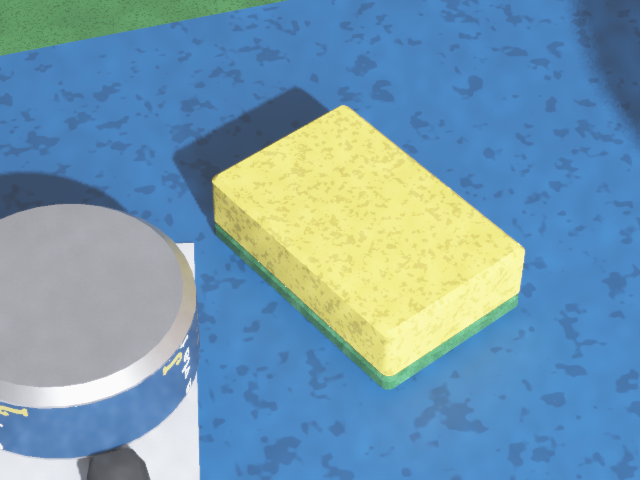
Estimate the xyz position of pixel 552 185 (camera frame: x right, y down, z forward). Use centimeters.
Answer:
(8.4, -2.0, 63.7)

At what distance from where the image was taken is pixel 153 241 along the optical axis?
0.567 m

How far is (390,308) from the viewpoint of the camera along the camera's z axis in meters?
0.558

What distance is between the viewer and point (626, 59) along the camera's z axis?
0.685 meters

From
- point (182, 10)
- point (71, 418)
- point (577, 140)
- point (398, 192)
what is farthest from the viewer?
point (182, 10)

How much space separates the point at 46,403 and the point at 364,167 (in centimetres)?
14.3

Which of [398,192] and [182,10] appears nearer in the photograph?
[398,192]

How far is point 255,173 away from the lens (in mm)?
599

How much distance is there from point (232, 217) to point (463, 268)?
0.274 feet

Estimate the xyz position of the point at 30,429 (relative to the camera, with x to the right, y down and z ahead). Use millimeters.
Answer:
(-88, 58, 534)

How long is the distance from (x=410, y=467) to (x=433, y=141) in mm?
149

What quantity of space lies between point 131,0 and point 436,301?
4.497 ft

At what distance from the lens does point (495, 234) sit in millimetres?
580

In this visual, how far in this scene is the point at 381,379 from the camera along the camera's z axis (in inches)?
22.37

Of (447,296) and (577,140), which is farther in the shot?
(577,140)

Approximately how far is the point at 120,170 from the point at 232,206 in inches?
2.52

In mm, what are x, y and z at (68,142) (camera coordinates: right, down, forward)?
(-93, -36, 650)

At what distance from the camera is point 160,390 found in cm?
54.4

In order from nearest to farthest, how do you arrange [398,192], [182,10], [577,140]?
[398,192], [577,140], [182,10]

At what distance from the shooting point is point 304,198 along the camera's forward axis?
0.591m

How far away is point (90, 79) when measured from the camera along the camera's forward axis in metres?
0.675

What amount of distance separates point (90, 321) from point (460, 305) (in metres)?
0.119

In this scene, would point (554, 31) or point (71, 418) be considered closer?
point (71, 418)
